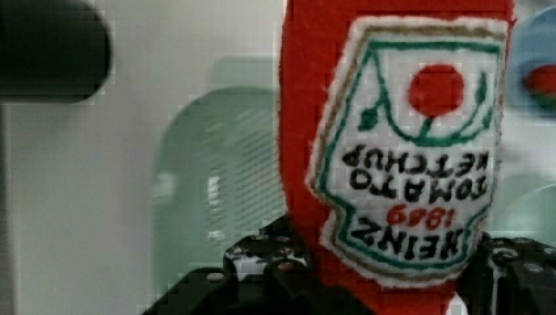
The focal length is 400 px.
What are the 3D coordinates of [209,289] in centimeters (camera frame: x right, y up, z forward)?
(-1.8, -3.2, 9.5)

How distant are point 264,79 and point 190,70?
0.075 metres

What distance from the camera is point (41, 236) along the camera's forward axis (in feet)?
1.275

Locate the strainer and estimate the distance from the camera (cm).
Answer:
[217, 183], 40.6 cm

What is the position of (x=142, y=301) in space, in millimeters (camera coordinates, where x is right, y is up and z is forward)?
(-137, -143, 392)

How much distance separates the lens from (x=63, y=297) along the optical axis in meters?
0.387

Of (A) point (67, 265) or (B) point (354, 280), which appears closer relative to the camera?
(B) point (354, 280)

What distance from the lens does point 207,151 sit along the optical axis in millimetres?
407

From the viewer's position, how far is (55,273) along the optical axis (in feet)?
1.271

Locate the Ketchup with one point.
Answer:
(394, 151)

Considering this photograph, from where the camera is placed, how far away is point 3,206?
388mm

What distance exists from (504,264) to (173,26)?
379 mm

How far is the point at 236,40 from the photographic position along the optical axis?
16.47 inches

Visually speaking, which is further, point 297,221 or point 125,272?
point 125,272

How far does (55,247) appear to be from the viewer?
389 mm

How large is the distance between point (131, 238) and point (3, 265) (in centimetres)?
12.3

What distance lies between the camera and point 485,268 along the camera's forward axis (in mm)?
120

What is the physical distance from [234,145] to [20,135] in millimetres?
205
